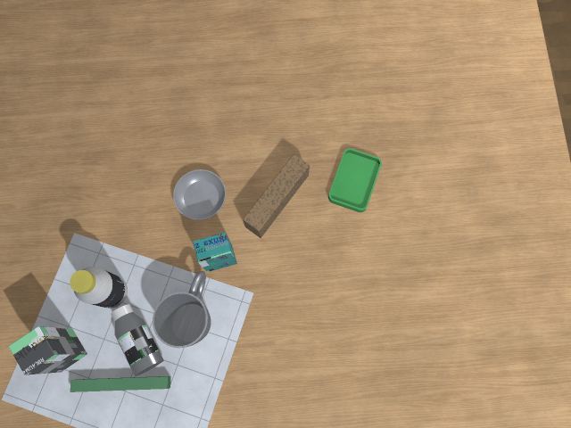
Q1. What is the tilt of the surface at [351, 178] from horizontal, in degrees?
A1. 0

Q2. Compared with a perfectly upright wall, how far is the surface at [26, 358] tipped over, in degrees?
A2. 90

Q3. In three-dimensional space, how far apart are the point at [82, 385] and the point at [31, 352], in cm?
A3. 11

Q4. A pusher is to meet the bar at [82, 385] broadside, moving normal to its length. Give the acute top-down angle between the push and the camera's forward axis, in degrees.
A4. 2

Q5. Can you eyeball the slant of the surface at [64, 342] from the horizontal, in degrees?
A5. 90

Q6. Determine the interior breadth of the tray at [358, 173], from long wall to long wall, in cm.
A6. 6

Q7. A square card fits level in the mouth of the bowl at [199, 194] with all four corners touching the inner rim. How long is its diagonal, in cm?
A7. 8

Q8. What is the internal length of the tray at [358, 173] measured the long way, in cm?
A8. 9

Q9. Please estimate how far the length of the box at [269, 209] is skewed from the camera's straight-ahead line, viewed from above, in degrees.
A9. 38

